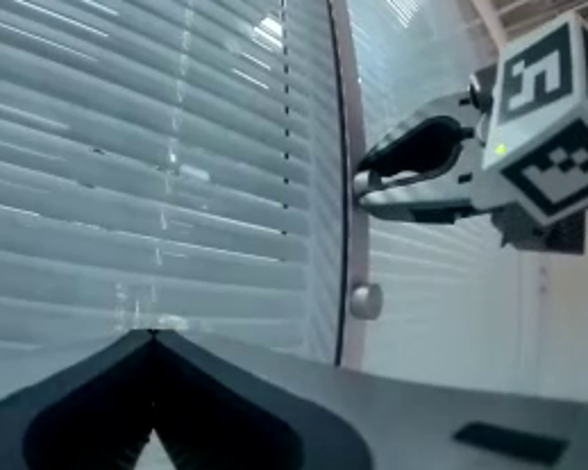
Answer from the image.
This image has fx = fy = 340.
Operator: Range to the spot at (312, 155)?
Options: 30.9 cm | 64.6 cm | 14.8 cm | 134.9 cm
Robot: 30.9 cm
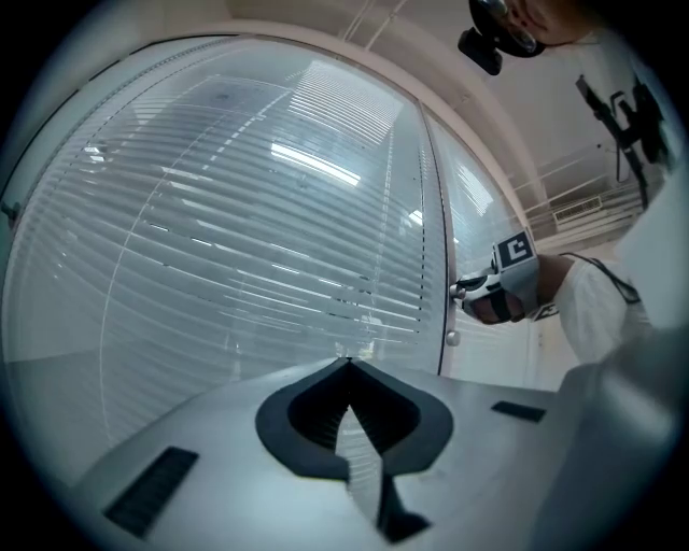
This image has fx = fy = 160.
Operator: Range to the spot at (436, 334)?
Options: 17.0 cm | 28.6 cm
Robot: 28.6 cm
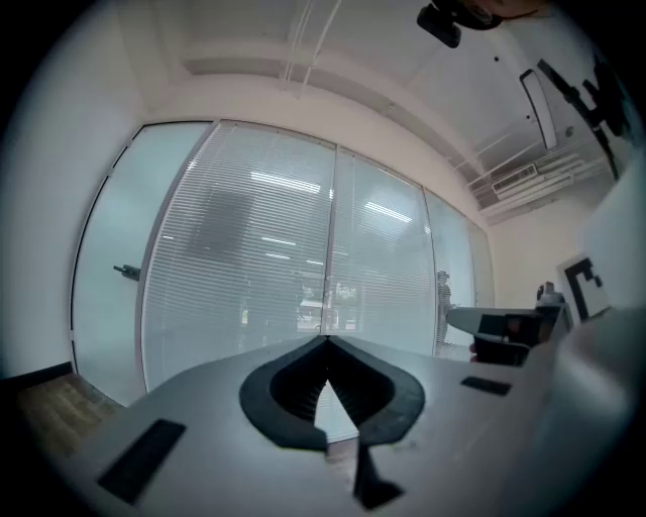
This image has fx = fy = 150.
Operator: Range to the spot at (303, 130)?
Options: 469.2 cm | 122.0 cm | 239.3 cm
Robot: 122.0 cm
